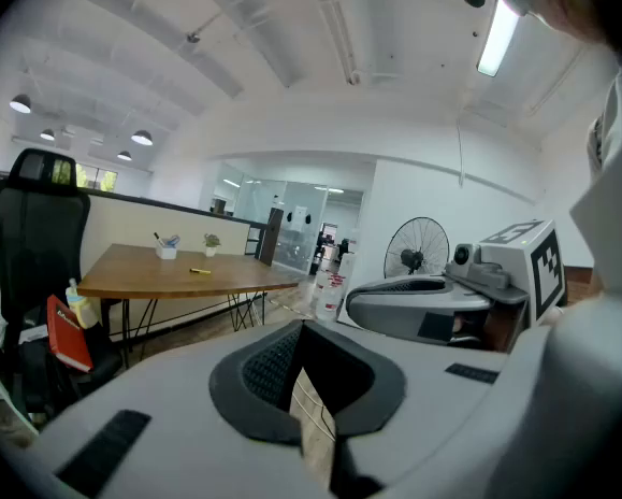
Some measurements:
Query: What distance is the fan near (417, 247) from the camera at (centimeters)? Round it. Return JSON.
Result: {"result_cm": 153}
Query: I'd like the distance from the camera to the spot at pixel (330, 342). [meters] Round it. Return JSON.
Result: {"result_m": 0.08}
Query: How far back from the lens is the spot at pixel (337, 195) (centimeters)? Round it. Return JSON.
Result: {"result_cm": 412}
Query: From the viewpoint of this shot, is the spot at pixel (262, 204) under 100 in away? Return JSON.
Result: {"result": false}
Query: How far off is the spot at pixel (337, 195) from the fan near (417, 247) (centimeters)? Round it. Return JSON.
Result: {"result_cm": 298}
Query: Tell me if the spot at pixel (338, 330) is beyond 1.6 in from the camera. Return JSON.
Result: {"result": true}
